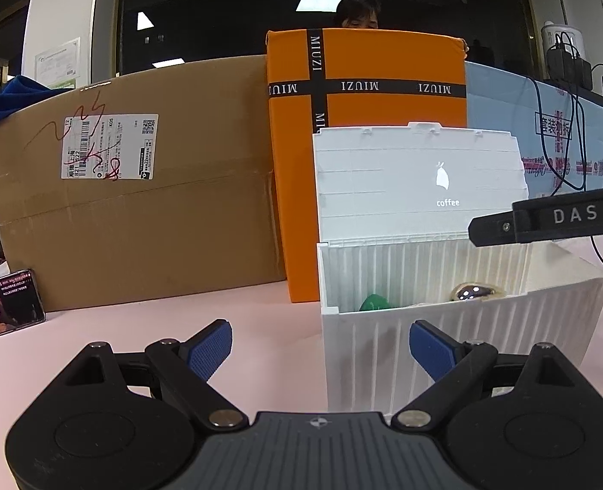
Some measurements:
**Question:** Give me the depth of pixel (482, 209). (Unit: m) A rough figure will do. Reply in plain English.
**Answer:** It's roughly 0.25 m from the lens.

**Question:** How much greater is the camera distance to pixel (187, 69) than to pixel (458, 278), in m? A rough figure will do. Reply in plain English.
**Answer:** Looks like 0.04 m.

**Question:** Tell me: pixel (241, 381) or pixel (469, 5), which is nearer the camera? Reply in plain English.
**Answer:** I'd say pixel (241, 381).

